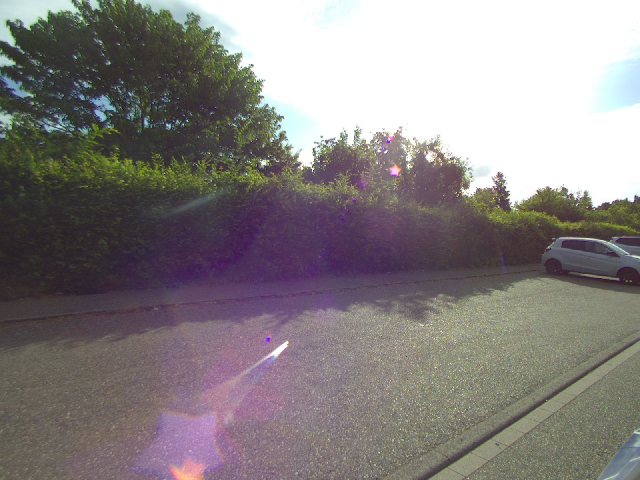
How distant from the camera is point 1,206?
6.42 metres

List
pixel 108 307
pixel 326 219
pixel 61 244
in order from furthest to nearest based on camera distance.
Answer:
pixel 326 219, pixel 61 244, pixel 108 307

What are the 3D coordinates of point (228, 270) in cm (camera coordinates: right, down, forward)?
(-208, 67, 909)

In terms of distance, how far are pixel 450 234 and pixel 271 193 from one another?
25.2 feet

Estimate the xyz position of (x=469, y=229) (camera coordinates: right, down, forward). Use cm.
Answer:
(590, -38, 1554)

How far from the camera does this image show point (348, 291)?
8989 mm

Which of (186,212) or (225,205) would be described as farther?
(225,205)

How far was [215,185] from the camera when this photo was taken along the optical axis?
924 cm

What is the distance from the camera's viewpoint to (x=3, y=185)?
6.63 metres

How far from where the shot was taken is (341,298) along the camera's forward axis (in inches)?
323

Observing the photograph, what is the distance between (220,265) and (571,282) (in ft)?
36.7

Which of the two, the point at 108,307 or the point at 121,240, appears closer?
the point at 108,307

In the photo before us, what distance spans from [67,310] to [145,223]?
7.68 feet

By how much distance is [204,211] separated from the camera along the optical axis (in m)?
8.79

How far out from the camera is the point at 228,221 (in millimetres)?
9102

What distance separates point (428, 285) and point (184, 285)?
609cm

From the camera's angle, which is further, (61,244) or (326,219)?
(326,219)

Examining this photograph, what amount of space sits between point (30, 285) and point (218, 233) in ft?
11.5

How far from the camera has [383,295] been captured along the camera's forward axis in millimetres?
8739

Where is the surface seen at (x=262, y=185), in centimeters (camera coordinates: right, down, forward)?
(-145, -134, 1001)

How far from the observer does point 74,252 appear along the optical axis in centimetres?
715

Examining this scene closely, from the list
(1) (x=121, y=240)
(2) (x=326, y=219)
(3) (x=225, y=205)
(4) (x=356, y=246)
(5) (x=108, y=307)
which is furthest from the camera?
(4) (x=356, y=246)

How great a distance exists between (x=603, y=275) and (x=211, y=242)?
1501 cm
